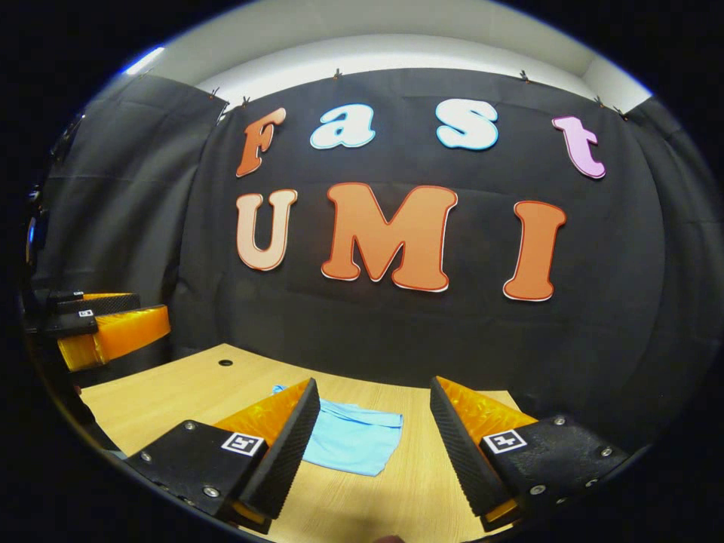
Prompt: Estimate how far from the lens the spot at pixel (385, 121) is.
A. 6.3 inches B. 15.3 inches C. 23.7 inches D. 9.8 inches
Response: C.

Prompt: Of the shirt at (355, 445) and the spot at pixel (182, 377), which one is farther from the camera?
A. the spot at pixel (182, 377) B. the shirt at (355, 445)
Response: A.

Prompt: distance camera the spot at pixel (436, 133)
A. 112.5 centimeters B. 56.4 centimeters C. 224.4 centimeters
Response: B.

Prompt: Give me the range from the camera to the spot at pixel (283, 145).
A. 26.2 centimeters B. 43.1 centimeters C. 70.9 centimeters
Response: C.

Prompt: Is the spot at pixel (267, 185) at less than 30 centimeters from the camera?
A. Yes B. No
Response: B.

